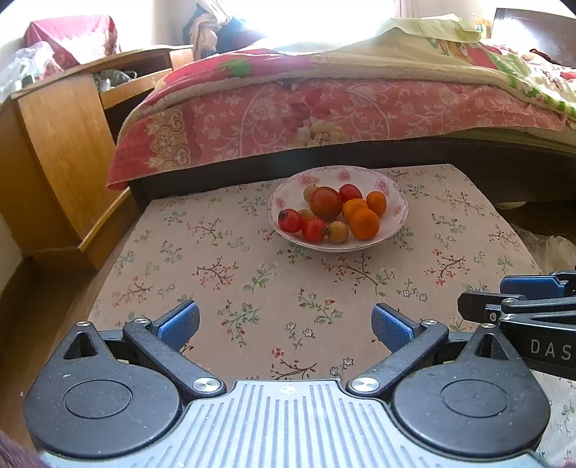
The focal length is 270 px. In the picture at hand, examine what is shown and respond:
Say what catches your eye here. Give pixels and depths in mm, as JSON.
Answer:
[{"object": "wooden cabinet", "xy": [64, 154], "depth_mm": 549}, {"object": "white floral bowl", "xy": [394, 224], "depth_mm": 296}, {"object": "pink floral quilt", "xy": [324, 107], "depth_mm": 386}, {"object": "flowered table", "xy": [251, 281], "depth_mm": 296}]

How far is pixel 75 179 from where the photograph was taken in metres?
0.602

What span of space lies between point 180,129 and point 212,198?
0.445ft

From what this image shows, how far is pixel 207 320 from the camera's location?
0.262 meters

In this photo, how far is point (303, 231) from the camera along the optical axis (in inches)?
12.10

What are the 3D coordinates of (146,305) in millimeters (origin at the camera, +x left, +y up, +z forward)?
(165, -74, 281)

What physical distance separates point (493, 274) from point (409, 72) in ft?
1.101

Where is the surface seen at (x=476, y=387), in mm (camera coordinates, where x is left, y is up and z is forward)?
(-49, -37, 49)

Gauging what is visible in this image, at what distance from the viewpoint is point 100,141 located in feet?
2.284

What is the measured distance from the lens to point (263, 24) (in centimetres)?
194.2

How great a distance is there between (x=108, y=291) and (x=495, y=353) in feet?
1.279

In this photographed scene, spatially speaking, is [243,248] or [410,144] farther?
[410,144]

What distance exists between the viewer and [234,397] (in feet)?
0.186

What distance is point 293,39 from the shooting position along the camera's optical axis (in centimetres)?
37.9

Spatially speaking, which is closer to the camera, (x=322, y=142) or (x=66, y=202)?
(x=322, y=142)

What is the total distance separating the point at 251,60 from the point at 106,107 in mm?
707

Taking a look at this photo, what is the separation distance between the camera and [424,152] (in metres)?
0.411

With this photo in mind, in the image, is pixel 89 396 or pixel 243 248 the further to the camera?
pixel 243 248
